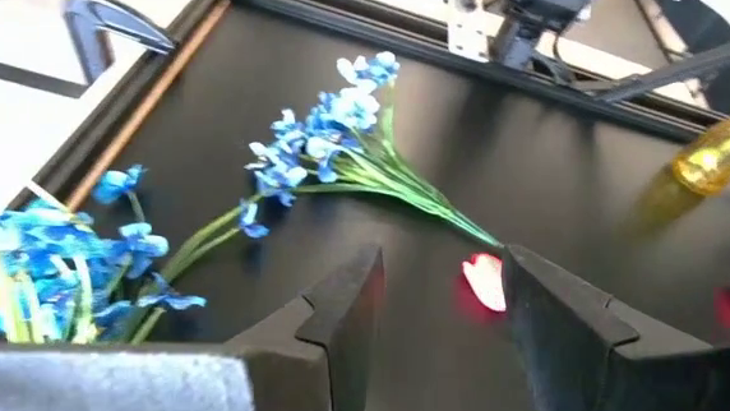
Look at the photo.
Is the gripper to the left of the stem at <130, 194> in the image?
No.
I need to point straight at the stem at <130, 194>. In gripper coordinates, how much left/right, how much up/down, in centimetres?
21.8 cm to the left, 4.9 cm down.
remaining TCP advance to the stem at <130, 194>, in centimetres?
18.9 cm.
